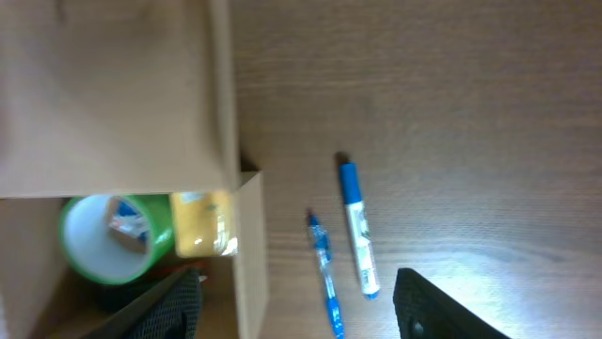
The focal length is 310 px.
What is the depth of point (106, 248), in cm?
30.1
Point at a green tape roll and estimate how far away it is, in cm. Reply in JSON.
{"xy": [105, 260], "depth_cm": 29.1}
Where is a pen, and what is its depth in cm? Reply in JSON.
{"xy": [318, 234], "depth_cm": 30.4}
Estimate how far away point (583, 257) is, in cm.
30.0
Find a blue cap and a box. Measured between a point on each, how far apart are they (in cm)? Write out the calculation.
Blue cap: at (348, 170), depth ≈ 28.6 cm
Box: at (118, 107), depth ≈ 20.2 cm
Gap across the image ≈ 17.2 cm
Depth gap = 28.6 - 20.2 = 8.4 cm
Distance = sqrt(gap across the image^2 + depth gap^2) = sqrt(17.2^2 + 8.4^2) = 19.1 cm
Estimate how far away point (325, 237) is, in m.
0.306
